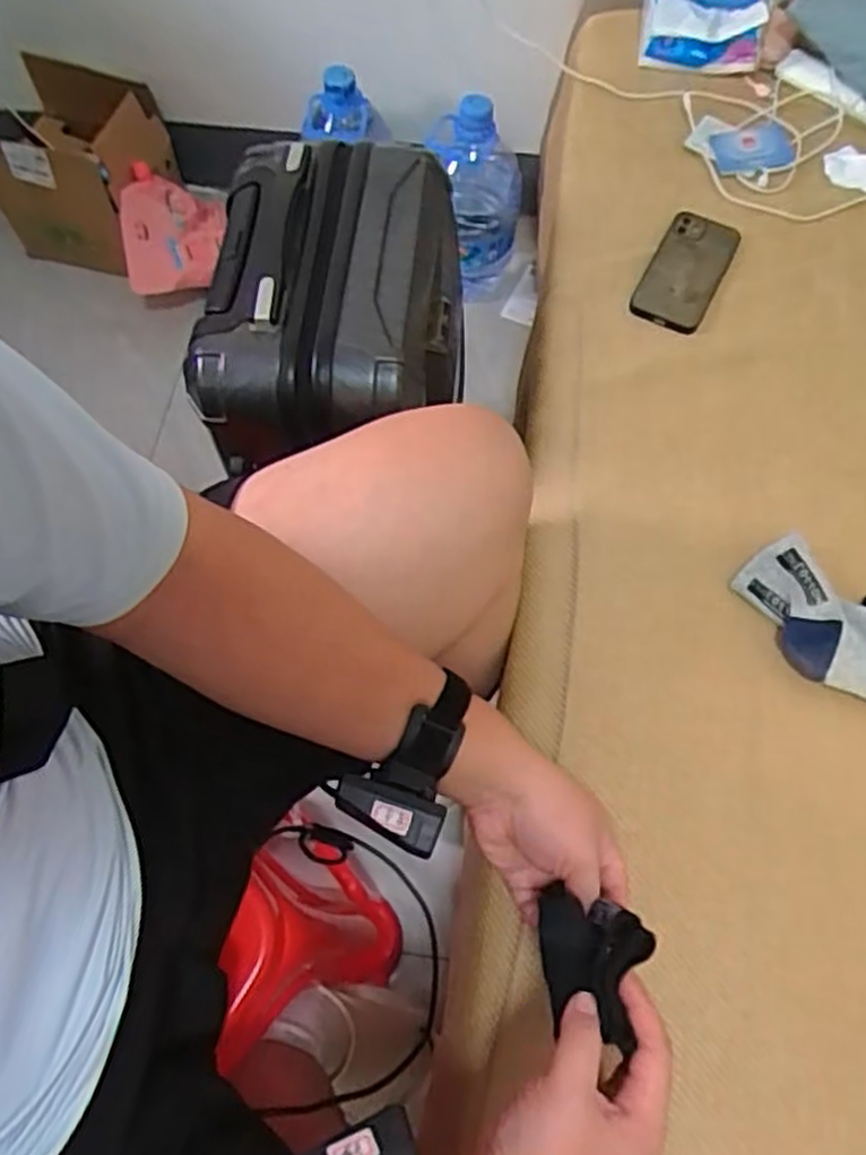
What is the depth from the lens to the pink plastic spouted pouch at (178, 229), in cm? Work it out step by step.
Edge pixels: (143, 162), (143, 296)
True span across the line of sight ≈ 22.1 cm
Span in pixels = 296 - 162 = 134 px
Focal length ≈ 810 px
Distance = focal length * true span / span in pixels = 810 * 22.1 / 134 = 133.6 cm
